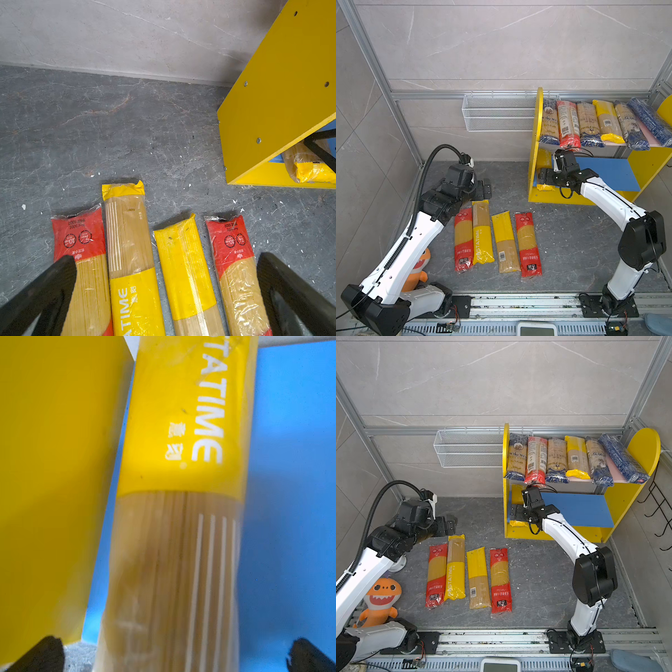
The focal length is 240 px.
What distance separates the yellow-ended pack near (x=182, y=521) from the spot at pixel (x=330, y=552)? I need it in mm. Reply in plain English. Measured in 3D, the distance from the yellow-ended pack near (x=182, y=521) to the spot at pixel (x=330, y=552) is 83 mm.
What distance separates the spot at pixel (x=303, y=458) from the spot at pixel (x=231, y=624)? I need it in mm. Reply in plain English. Measured in 3D, the distance from the spot at pixel (x=303, y=458) to the spot at pixel (x=231, y=624) is 102 mm.
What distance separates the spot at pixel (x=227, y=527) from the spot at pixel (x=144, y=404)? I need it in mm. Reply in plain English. Measured in 3D, the distance from the spot at pixel (x=227, y=527) to the spot at pixel (x=144, y=404) is 89 mm.
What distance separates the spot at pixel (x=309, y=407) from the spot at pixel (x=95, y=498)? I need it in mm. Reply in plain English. Measured in 3D, the distance from the spot at pixel (x=309, y=407) to the spot at pixel (x=95, y=498) is 149 mm.
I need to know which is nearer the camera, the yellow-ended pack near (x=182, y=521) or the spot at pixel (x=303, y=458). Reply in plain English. The yellow-ended pack near (x=182, y=521) and the spot at pixel (x=303, y=458) differ in depth, and the closer of them is the yellow-ended pack near (x=182, y=521).
